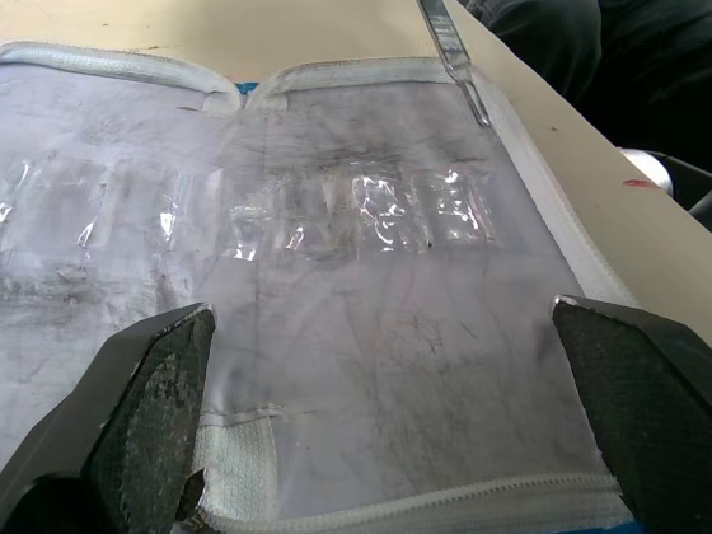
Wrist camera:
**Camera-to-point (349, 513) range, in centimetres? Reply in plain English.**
Approximately 7.6 centimeters.

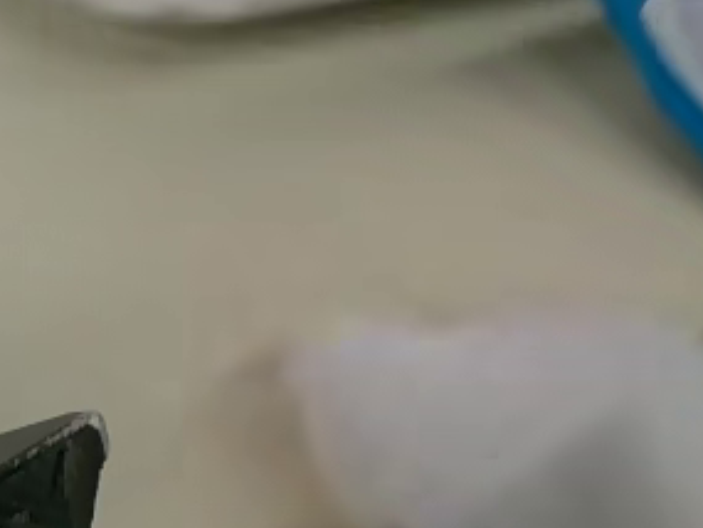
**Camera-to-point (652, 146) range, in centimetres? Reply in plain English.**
Approximately 22.9 centimeters.

